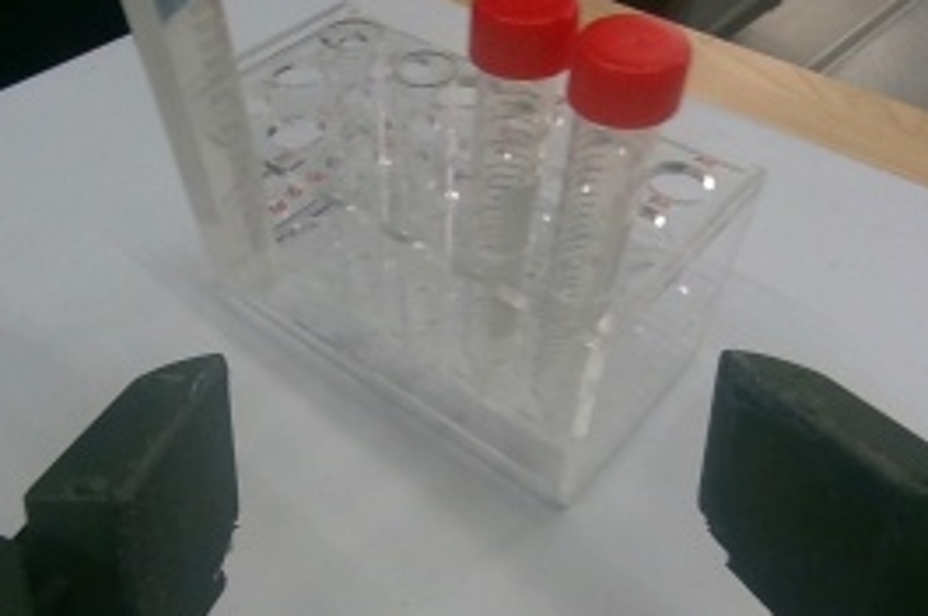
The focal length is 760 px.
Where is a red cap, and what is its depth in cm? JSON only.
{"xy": [632, 54], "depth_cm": 13.1}
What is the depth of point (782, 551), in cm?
8.7
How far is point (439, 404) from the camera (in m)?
0.241
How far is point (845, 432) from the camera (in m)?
0.079
